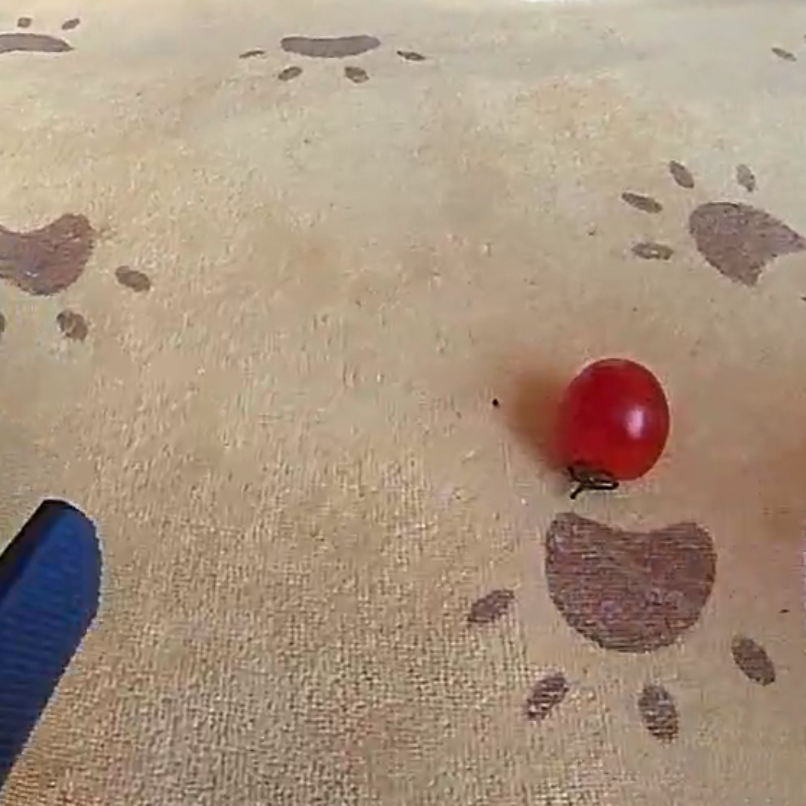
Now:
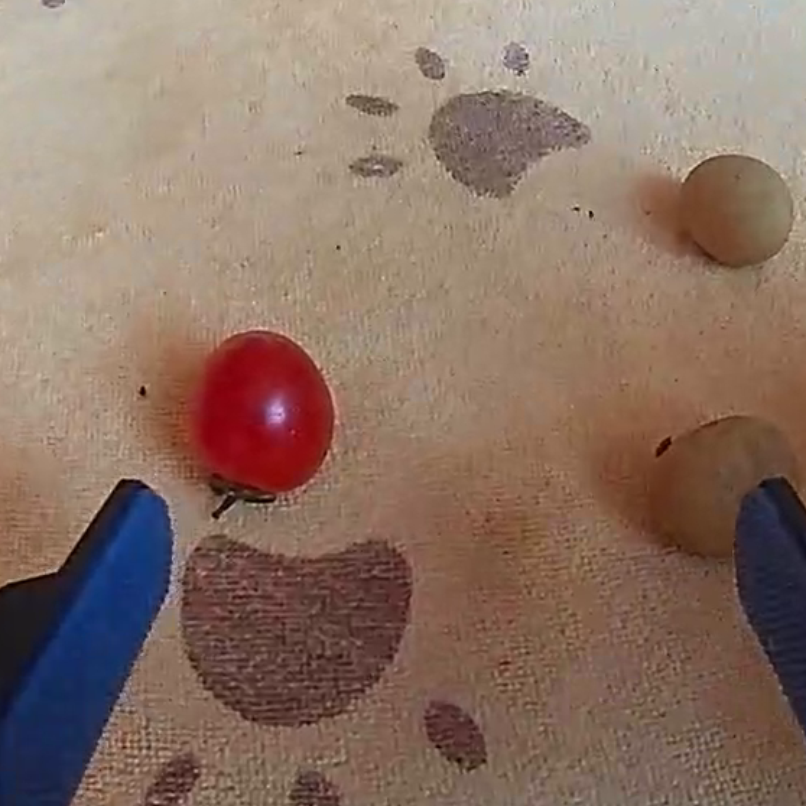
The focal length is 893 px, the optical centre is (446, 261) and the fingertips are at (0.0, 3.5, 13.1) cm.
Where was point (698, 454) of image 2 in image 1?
out of view
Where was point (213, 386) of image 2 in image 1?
[579, 397]
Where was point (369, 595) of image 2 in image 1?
[685, 561]
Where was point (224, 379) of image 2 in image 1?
[590, 392]
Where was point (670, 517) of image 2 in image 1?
out of view
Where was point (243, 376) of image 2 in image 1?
[606, 391]
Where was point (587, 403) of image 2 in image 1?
out of view
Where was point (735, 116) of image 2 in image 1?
out of view
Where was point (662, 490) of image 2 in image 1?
out of view
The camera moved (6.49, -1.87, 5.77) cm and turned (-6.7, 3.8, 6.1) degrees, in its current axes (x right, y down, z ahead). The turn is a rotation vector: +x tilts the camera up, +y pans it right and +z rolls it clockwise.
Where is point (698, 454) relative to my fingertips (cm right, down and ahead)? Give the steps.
Same point in image 1: out of view, so can't triangulate
Depth ≈ 15.2 cm
Right of the camera ≈ 4.5 cm
Down from the camera ≈ 3.4 cm
From the fingertips = (right, down, depth) − fingertips = (4.5, 3.4, 15.2) − (0.0, 3.5, 13.1) = (4.5, -0.1, 2.1) cm
Between the fingers? no
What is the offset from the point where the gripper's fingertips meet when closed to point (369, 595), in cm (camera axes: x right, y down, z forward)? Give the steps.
Same point in image 1: (685, 561)
Lens distortion: too large to triangulate
Depth ≈ 15.4 cm
Right of the camera ≈ -1.4 cm
Down from the camera ≈ 6.1 cm
From the fingertips = (right, down, depth) − fingertips = (-1.4, 6.1, 15.4) − (0.0, 3.5, 13.1) = (-1.4, 2.6, 2.3) cm
Between the fingers? no
